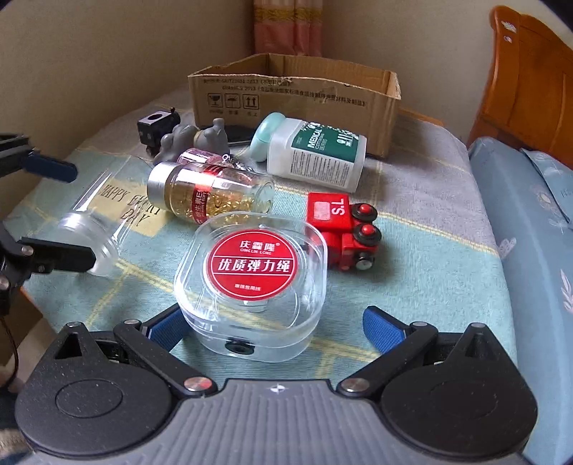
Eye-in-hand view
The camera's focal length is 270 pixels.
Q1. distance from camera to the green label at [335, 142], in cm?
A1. Approximately 21.6 centimetres

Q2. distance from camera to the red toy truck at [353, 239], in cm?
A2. Approximately 16.4 centimetres

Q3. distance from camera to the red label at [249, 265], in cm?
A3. Approximately 12.9 centimetres

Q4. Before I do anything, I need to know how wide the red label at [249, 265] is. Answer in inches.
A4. Approximately 1.8 inches

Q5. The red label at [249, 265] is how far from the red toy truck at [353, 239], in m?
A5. Approximately 0.072 metres

